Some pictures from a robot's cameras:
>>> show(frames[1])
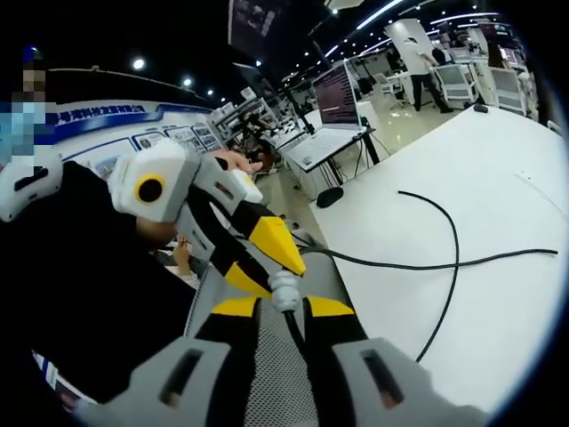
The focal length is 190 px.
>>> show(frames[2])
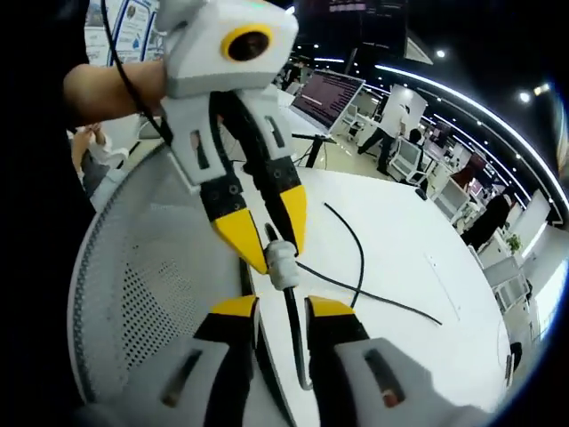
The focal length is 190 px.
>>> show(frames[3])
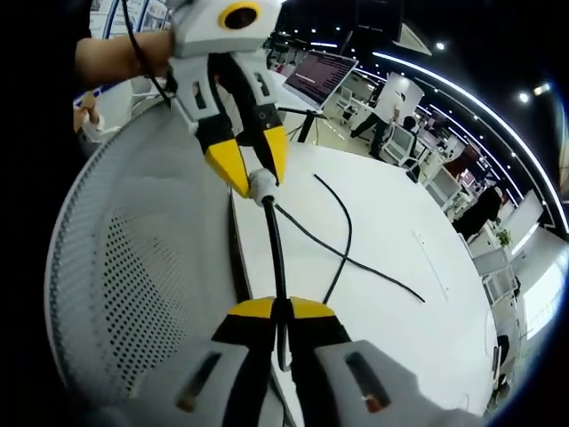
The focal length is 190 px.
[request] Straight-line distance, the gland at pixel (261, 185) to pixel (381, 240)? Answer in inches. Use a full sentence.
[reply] Going straight from the gland at pixel (261, 185) to pixel (381, 240) covers 17 inches.
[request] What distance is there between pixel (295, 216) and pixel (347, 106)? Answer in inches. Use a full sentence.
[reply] Pixel (295, 216) and pixel (347, 106) are 183 inches apart.
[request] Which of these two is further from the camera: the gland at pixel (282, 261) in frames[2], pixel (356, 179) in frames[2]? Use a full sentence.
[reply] Of the gland at pixel (282, 261) in frames[2] and pixel (356, 179) in frames[2], the more remote from the camera is pixel (356, 179) in frames[2].
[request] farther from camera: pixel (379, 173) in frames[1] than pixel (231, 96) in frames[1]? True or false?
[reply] false
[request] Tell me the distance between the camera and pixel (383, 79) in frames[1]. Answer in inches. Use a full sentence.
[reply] The depth at pixel (383, 79) in frames[1] is 123 inches.
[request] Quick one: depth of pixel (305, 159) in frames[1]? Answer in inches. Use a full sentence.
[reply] Looking through the camera, pixel (305, 159) in frames[1] is about 24 inches away.
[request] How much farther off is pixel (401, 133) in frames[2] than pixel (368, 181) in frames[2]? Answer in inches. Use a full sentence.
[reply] Subtracting the depth of pixel (368, 181) in frames[2] from that of pixel (401, 133) in frames[2] gives 77 inches.
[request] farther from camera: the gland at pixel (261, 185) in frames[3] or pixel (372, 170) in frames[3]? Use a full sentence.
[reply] Seen from the camera, of the gland at pixel (261, 185) in frames[3] and pixel (372, 170) in frames[3] the further one is pixel (372, 170) in frames[3].
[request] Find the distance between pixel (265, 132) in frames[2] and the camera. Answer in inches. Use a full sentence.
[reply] The camera sees pixel (265, 132) in frames[2] at a depth of 5 inches.
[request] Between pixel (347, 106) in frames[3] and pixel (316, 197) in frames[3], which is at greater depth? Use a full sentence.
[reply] As for pixel (347, 106) in frames[3] and pixel (316, 197) in frames[3], the farther away is pixel (347, 106) in frames[3].
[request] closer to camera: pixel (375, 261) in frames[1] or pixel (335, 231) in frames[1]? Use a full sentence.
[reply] Looking at pixel (375, 261) in frames[1] and pixel (335, 231) in frames[1], what sits nearer the lens is pixel (375, 261) in frames[1].
